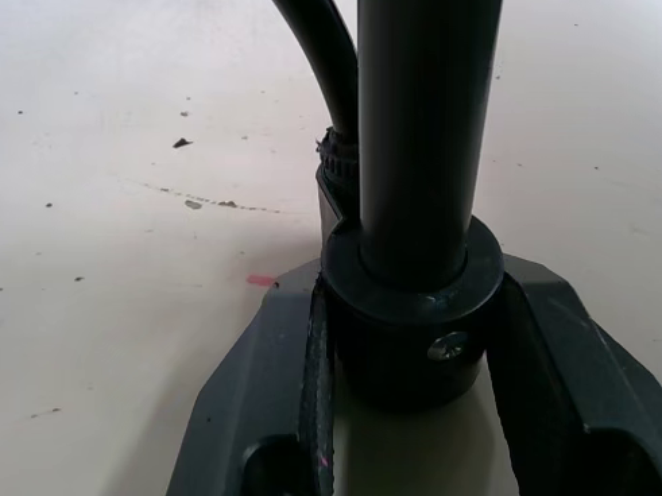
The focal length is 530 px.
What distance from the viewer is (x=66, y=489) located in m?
0.088

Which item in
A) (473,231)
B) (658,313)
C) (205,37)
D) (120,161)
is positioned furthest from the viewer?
(205,37)

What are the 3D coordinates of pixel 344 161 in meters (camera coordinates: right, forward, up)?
(0.002, 0.084, 0.014)

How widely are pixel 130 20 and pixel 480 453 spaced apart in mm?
180

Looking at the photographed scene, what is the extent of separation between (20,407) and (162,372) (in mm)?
24

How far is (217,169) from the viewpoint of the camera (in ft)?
0.448

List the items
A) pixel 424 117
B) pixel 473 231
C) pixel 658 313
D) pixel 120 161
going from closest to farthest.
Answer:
pixel 424 117, pixel 473 231, pixel 658 313, pixel 120 161

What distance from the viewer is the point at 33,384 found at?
99 mm

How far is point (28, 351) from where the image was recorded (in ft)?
0.338

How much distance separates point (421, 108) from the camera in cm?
5.9

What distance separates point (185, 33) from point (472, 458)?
16.3 cm

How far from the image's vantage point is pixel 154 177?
0.441 ft

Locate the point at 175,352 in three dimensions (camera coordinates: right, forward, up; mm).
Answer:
(-29, 103, -20)

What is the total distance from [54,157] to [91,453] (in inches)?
3.20

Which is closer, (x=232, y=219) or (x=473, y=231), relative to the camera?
(x=473, y=231)

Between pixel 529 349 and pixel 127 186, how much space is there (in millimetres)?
103

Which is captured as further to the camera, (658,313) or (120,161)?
(120,161)

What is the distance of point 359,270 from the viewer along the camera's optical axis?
0.259ft

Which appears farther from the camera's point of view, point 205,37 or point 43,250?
point 205,37

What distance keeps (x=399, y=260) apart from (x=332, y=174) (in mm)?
22

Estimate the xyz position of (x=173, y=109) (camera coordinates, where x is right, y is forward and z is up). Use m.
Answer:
(-0.046, 0.153, 0.040)

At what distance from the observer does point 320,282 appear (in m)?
0.082

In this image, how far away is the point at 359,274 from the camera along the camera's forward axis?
78 millimetres
